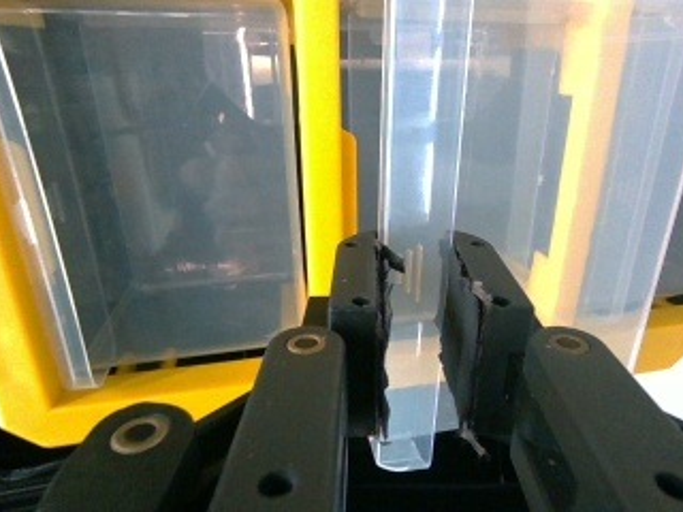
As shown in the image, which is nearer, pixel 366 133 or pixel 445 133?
pixel 445 133

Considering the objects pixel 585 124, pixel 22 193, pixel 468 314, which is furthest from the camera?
pixel 585 124

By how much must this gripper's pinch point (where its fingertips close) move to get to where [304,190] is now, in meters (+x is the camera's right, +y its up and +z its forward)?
(-0.028, 0.028, 0.035)

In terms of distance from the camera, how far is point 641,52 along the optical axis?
5.67 inches

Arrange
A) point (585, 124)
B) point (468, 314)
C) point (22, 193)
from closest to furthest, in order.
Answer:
point (468, 314) < point (22, 193) < point (585, 124)

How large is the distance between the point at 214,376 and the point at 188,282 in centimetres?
3.4

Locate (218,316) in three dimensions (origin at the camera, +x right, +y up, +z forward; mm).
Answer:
(-43, -21, 165)

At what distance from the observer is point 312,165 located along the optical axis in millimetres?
143

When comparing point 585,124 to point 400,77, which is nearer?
point 400,77

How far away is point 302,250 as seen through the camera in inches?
6.31

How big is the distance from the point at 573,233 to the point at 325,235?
9.3 centimetres

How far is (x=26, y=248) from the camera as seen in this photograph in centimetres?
13.4

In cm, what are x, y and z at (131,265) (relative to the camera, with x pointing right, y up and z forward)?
(-6.8, -0.3, 15.3)

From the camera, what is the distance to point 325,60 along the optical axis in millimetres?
133

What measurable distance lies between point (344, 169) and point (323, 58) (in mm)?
33

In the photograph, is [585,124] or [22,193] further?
[585,124]

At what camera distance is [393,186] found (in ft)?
0.314

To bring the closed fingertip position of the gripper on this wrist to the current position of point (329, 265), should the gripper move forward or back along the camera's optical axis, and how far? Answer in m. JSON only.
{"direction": "forward", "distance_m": 0.043}

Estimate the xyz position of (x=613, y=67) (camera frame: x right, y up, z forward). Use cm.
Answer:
(8.9, 6.2, 14.6)

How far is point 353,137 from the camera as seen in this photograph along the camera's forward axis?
0.472 feet

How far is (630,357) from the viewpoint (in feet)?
0.616

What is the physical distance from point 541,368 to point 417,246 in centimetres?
4.1

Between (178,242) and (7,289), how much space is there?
47mm

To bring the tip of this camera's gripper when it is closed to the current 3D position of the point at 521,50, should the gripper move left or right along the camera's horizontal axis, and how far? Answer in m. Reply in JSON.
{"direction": "right", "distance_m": 0.040}

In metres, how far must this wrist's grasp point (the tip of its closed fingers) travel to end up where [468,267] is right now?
0.025

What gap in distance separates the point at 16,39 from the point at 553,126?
0.530ft

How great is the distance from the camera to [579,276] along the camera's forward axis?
0.571 feet
